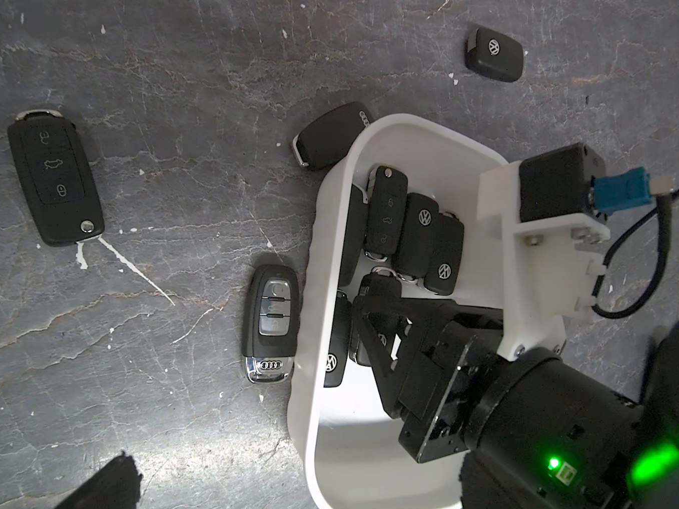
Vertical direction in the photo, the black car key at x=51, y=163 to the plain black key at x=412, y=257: down.
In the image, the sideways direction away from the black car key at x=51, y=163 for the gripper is right.
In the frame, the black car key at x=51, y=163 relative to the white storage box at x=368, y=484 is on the left.
